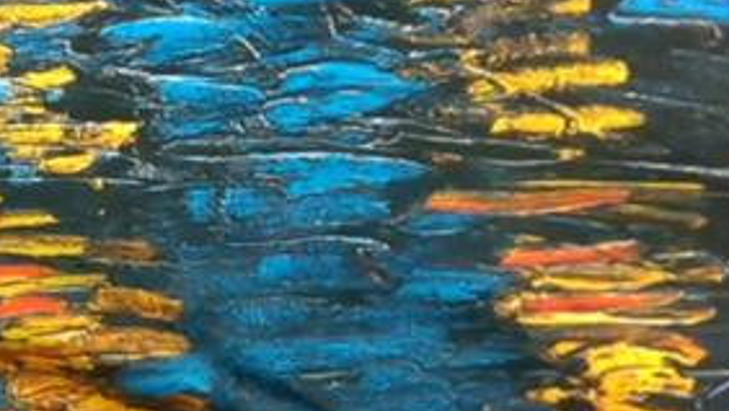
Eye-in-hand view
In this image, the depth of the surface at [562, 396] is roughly 29.2 cm.
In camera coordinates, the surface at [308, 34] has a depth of 29.5 cm.
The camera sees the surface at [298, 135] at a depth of 29.3 cm.
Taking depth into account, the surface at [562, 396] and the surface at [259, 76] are 10.8 cm apart.
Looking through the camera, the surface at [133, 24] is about 29.3 cm away.
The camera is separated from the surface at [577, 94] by 29.8 cm.
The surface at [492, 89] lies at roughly 29.7 cm from the camera.
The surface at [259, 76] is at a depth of 29.3 cm.
